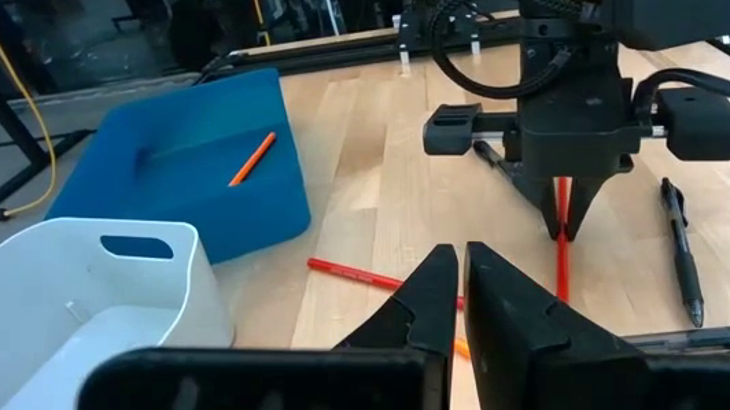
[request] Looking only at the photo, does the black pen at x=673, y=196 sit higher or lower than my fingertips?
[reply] higher
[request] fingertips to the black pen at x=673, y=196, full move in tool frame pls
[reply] right: 180 mm; down: 66 mm; forward: 214 mm
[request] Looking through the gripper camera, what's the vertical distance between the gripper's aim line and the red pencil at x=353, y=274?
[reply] down: 115 mm
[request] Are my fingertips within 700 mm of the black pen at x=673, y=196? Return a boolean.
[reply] true
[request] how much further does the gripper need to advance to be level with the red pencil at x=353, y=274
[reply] 183 mm
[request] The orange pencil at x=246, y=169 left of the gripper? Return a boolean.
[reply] true
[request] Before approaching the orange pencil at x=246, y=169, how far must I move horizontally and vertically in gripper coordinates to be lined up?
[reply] left: 188 mm; down: 84 mm
